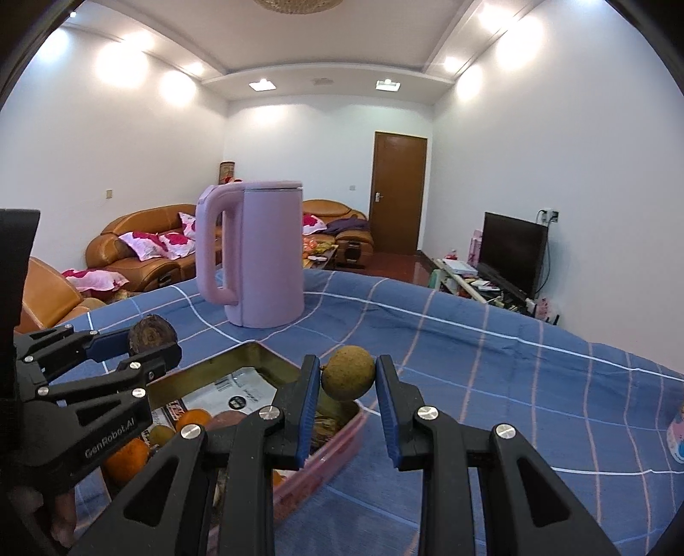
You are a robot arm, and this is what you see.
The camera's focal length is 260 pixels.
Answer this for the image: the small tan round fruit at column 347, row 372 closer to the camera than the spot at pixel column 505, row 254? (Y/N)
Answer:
Y
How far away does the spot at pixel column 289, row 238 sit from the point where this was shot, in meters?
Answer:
The spot at pixel column 289, row 238 lies at roughly 0.365m from the camera.
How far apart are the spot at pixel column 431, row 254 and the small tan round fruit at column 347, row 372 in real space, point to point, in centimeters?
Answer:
Going straight from the spot at pixel column 431, row 254 to the small tan round fruit at column 347, row 372 covers 389.5cm.
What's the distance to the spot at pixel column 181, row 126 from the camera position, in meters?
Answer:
From the viewpoint of this photo, the spot at pixel column 181, row 126 is 2.512m away.
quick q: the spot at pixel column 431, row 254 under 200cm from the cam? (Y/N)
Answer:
N
